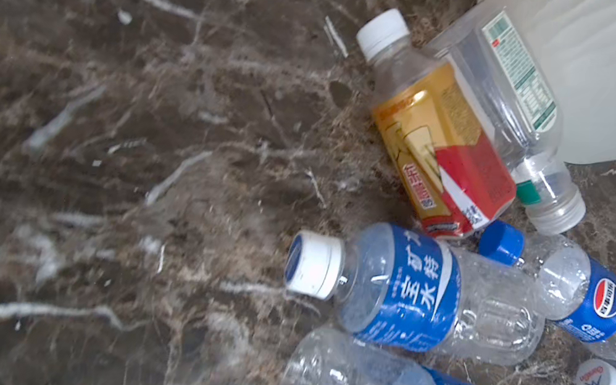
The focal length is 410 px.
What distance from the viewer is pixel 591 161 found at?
0.321 m

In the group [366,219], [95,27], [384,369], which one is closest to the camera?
[384,369]

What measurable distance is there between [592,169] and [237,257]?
33.0 cm

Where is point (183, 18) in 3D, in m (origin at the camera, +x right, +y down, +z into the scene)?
(-0.065, -0.089, 0.253)

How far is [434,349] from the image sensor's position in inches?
8.88

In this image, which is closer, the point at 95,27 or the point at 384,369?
the point at 384,369

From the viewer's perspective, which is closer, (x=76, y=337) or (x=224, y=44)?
(x=76, y=337)

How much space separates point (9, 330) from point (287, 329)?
0.415 ft

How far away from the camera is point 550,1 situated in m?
0.251

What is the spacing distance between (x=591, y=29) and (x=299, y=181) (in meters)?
0.199

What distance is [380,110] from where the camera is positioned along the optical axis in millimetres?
249

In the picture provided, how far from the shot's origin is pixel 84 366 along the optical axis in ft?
0.715

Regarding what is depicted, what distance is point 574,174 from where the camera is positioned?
0.343 meters

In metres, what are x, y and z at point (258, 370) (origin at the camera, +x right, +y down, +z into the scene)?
(-0.026, 0.095, 0.240)

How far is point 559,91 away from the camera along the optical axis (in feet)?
0.881

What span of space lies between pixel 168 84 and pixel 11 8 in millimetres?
69

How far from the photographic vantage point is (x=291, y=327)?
24.8cm

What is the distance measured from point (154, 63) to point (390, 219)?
0.161m

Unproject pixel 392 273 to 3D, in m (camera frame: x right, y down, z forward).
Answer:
(0.044, 0.039, 0.206)

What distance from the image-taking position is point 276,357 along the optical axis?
24.4 centimetres

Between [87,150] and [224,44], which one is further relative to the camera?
[224,44]

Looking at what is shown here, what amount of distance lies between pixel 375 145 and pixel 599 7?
0.509ft

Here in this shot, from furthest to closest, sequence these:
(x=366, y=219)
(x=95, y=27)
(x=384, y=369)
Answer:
(x=366, y=219) → (x=95, y=27) → (x=384, y=369)
